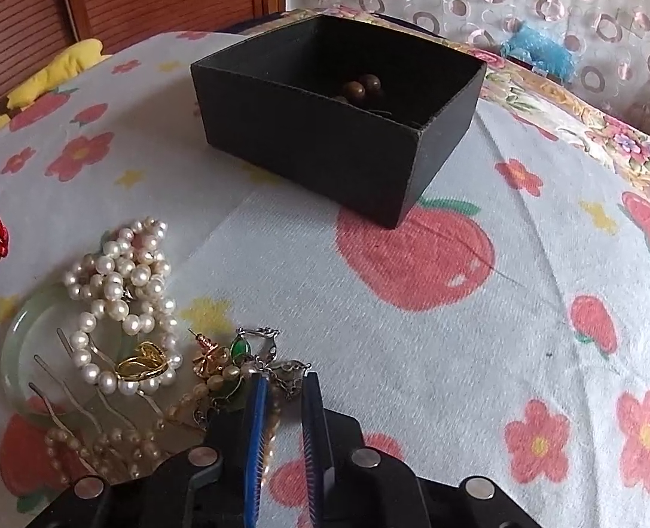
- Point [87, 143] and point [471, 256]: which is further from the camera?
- Point [87, 143].
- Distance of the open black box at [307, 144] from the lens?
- ~16.6 cm.
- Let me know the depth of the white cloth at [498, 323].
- ~14.7 cm.
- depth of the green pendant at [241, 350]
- ~12.7 cm.
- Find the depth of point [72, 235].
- ~16.6 cm.
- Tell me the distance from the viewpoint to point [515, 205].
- ~19.5 cm.
